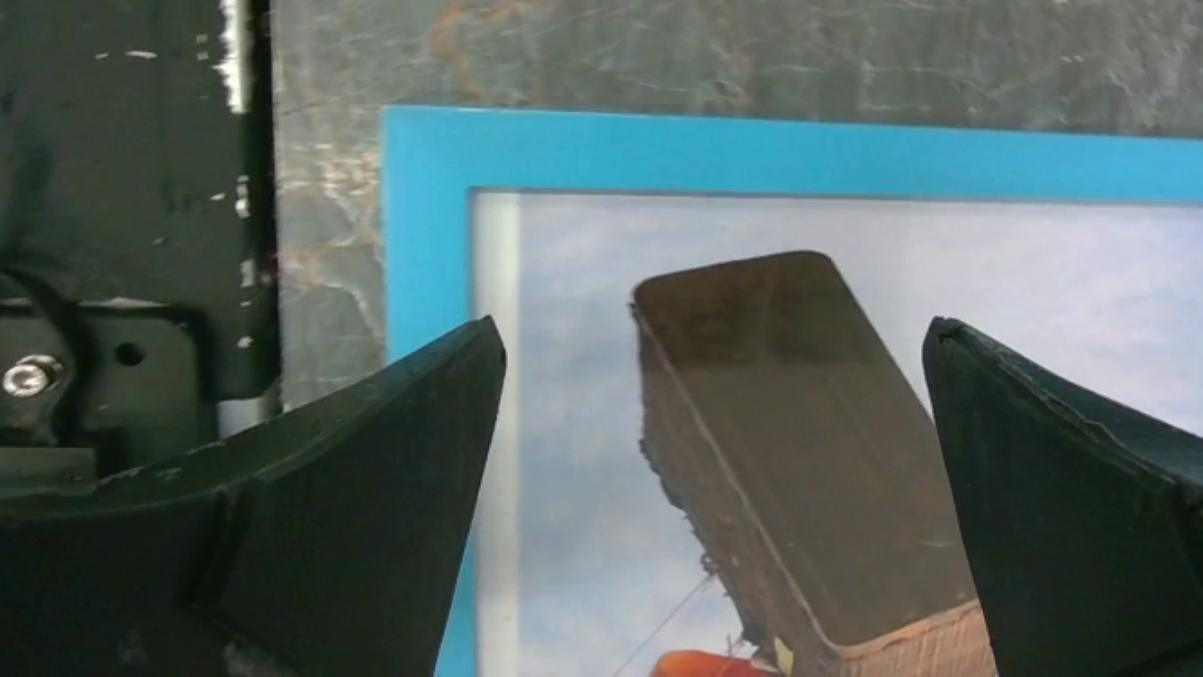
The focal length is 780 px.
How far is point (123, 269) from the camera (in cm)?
19.7
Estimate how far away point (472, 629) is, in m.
0.229
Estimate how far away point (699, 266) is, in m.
0.227
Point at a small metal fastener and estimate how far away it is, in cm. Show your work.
Position in the image: (31, 378)
Endpoints: (4, 391), (56, 361)
Apparent size = sqrt((56 - 4)**2 + (391 - 361)**2) = 60 px
Actual size ~ 1.4 cm
Distance = focal length * actual size / apparent size = 780 * 1.4 / 60 = 18.2 cm
